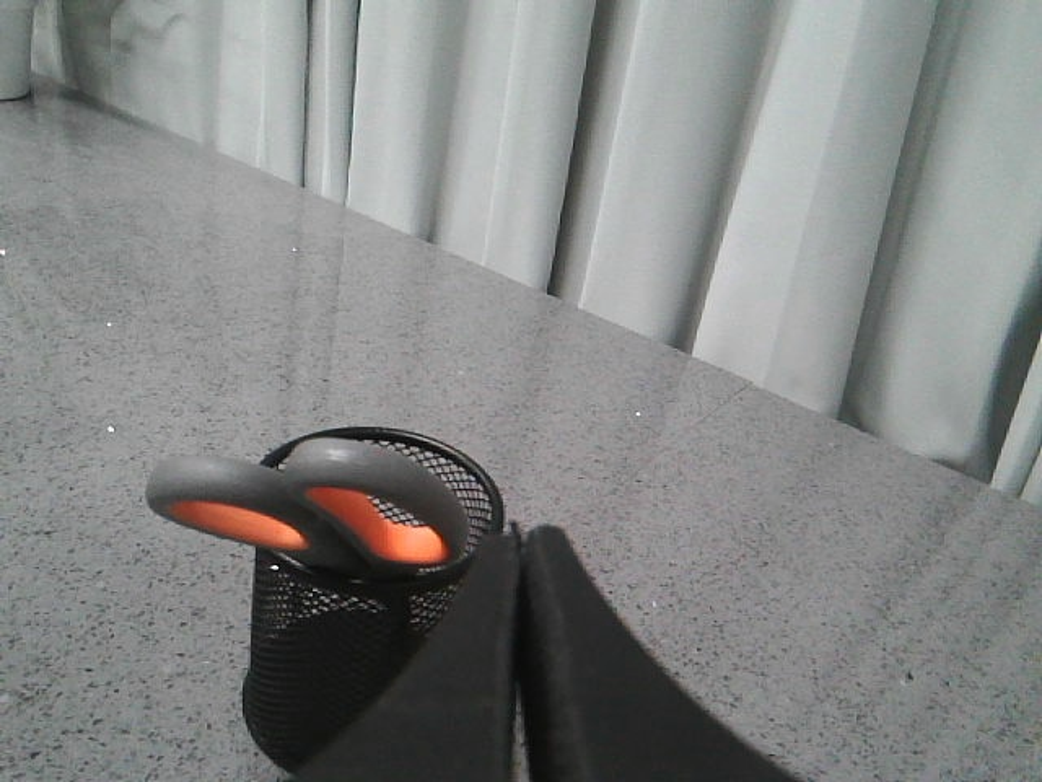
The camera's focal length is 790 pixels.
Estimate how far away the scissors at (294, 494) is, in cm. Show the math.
Real size ~ 7.7 cm
Edge pixels: (160, 463), (466, 534)
Size in pixels = sqrt((466 - 160)**2 + (534 - 463)**2) = 314 px
Distance = focal length * real size / size in pixels = 790 * 7.7 / 314 = 19.4 cm
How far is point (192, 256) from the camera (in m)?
0.677
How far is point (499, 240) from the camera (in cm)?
78.3
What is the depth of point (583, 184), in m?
0.747
